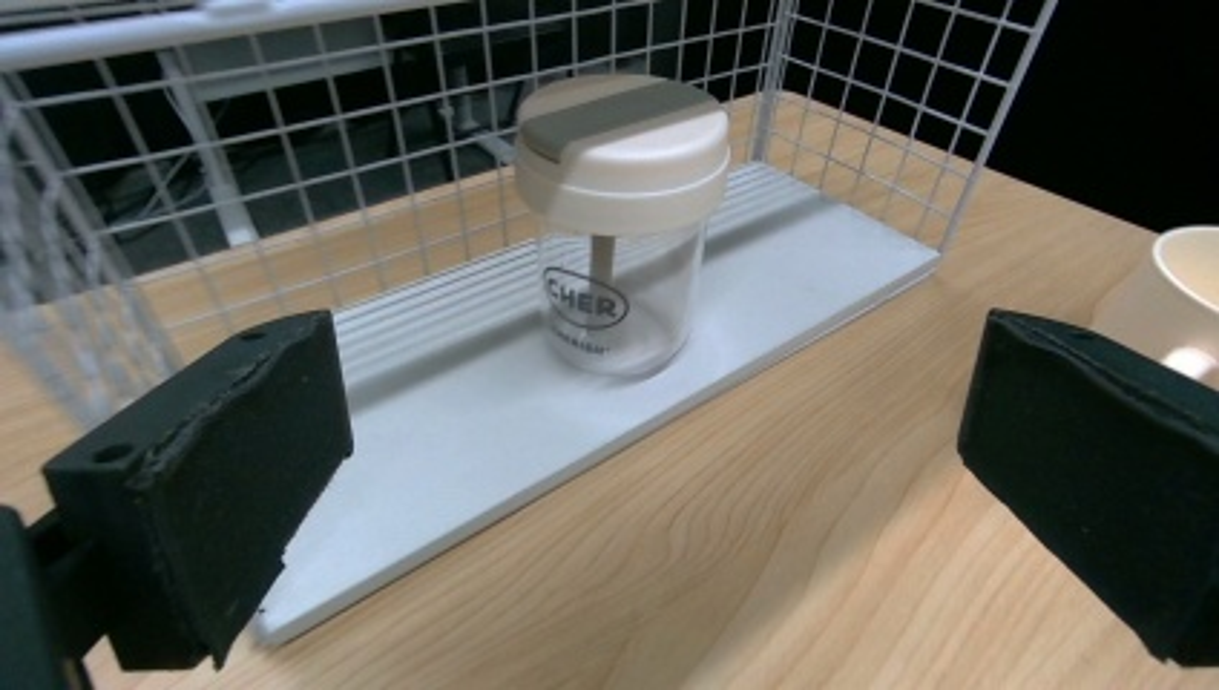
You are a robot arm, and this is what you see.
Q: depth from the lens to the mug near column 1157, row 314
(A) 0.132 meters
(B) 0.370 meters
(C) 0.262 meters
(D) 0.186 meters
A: C
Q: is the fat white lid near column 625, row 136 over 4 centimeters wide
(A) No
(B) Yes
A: B
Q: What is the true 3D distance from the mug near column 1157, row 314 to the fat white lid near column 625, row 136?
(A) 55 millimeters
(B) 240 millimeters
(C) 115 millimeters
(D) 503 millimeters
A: B
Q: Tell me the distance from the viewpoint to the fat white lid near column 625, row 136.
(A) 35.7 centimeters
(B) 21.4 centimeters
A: B
